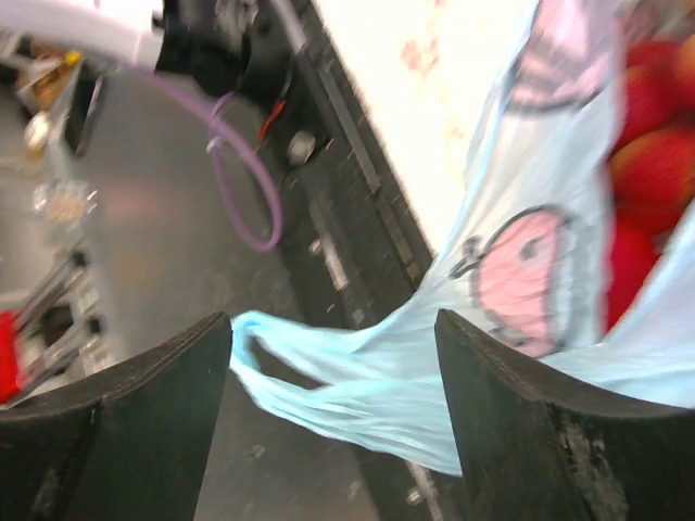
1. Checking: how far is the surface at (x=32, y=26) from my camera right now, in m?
Somewhere near 0.292 meters.
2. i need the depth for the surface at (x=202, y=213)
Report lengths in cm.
It's 52.5 centimeters away.
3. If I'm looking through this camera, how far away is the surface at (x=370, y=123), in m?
Close to 0.392 meters.
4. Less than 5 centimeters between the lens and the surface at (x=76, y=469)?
No
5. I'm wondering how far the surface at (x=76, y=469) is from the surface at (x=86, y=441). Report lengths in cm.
Close to 0.4 centimeters.
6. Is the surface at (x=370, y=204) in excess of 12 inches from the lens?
Yes
